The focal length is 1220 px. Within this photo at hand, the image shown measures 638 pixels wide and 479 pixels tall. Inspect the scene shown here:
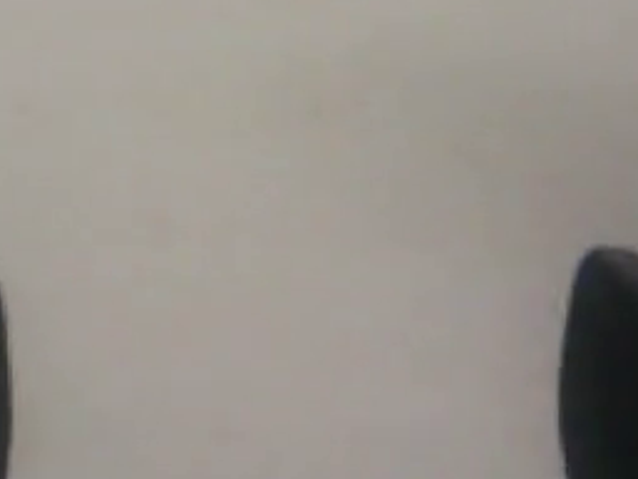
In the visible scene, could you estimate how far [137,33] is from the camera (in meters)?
0.44

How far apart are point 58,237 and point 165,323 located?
0.06 metres

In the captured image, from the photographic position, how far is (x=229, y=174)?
392 mm

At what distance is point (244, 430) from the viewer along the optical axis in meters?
0.36

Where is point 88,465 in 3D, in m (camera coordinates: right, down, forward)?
(-0.070, 0.068, 0.384)

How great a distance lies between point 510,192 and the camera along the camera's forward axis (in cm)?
33.9

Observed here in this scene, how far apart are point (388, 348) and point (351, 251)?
0.03m

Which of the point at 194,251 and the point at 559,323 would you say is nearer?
the point at 559,323

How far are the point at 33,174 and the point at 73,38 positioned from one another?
0.181ft

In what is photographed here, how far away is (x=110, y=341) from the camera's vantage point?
1.300 feet

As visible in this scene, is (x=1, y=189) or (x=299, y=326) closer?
(x=299, y=326)

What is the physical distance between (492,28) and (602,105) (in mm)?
45

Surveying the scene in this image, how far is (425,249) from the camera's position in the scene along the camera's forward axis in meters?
0.35

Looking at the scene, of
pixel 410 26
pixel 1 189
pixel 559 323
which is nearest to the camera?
pixel 559 323

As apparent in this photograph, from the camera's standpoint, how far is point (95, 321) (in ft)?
1.32

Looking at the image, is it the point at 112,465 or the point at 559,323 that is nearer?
the point at 559,323

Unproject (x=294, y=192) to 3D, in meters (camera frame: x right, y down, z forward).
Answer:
(-0.008, -0.014, 0.377)

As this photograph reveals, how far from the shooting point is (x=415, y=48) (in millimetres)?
371

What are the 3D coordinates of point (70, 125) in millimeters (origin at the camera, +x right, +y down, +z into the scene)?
(-90, -41, 439)

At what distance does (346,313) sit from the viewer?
0.35 m

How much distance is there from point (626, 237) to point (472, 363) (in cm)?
5.2

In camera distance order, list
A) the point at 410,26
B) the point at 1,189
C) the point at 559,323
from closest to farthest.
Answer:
1. the point at 559,323
2. the point at 410,26
3. the point at 1,189
